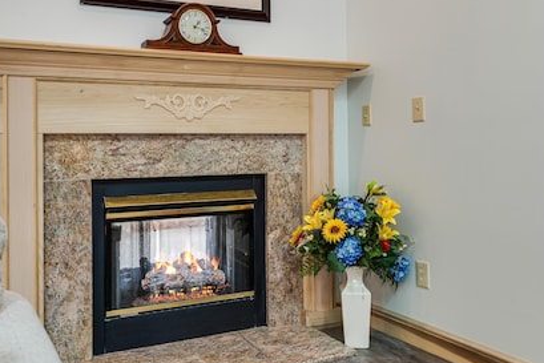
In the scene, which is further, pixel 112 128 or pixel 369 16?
pixel 369 16

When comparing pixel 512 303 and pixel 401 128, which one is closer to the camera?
pixel 512 303

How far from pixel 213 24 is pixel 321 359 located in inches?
69.1

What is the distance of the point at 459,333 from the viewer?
2.49 meters

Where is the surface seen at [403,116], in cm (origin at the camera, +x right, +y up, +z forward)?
(70, 35, 275)

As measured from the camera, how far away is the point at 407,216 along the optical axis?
108 inches

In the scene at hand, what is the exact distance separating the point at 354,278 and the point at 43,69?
182 cm

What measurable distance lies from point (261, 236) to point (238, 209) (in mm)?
205

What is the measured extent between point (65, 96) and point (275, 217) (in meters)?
1.30

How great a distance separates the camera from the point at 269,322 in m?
2.93

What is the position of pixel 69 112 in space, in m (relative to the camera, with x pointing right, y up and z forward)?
(-0.95, 0.33, 2.34)

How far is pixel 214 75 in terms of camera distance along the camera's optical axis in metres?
2.60

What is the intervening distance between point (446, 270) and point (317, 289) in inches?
30.2

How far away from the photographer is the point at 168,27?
2.57 m

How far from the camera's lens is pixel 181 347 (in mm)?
2609

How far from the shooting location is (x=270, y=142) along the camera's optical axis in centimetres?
289

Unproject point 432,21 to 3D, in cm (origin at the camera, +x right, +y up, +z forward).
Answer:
(80, 80, 254)

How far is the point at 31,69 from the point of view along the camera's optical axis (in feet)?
7.30

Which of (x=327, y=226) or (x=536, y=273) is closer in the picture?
(x=536, y=273)

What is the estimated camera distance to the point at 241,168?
281 cm

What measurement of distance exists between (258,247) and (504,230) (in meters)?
1.26
